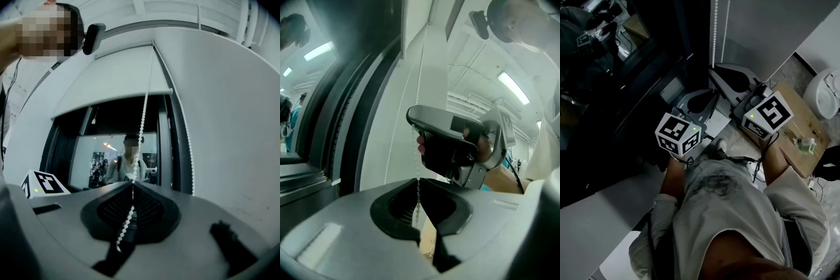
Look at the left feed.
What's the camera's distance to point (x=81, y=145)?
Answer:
Approx. 22.1 in
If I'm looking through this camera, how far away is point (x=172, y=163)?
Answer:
Approx. 9.4 in
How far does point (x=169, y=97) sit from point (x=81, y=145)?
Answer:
Approx. 26.4 in
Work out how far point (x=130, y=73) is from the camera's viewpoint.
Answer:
Approx. 14.8 in
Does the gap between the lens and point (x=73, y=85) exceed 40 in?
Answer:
Nope
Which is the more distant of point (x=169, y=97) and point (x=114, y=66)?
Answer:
Point (x=114, y=66)
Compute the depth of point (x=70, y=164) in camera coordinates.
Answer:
Approx. 19.4 in
